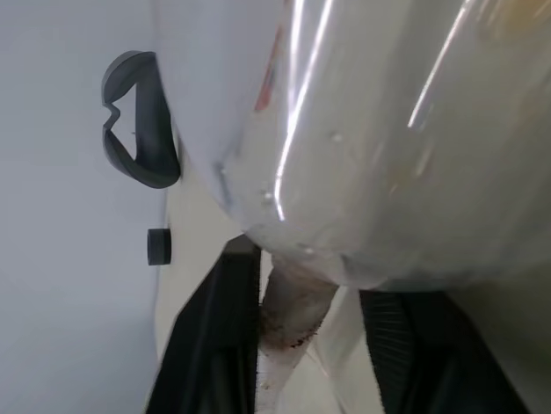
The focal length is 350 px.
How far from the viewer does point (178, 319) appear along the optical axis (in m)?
0.06

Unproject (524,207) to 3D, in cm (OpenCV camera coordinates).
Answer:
(4.8, 0.0, 6.7)

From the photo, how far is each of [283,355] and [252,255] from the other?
0.04 meters

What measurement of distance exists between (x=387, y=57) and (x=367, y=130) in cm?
1.3

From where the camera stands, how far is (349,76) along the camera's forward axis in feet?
0.21

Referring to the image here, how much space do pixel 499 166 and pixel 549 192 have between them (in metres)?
0.01

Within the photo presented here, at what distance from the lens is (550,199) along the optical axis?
0.216 feet

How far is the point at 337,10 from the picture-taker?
62 mm

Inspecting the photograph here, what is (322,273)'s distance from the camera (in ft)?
0.24

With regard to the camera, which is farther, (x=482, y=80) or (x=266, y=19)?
(x=266, y=19)

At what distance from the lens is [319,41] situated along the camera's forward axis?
6.5cm

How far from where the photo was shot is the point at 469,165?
0.208 ft

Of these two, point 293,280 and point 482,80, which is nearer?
point 482,80

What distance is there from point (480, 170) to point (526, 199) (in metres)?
0.01

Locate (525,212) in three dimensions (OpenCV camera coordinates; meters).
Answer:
(0.049, 0.001, 0.068)

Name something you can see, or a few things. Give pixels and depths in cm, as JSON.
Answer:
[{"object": "stem", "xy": [293, 305], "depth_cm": 8.1}]

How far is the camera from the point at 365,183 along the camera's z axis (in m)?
0.07
